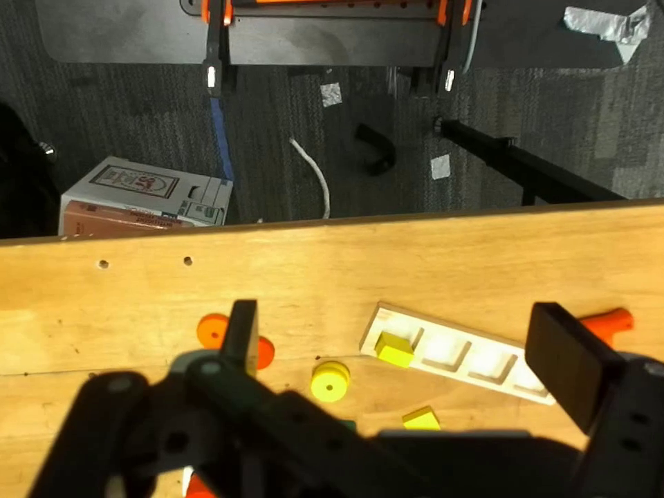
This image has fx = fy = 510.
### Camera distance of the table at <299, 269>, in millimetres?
482 mm

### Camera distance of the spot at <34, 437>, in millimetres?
543 mm

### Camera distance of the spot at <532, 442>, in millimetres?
97 mm

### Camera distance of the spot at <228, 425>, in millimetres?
98 mm

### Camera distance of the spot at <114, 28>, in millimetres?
503 mm

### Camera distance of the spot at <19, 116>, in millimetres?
1246 mm

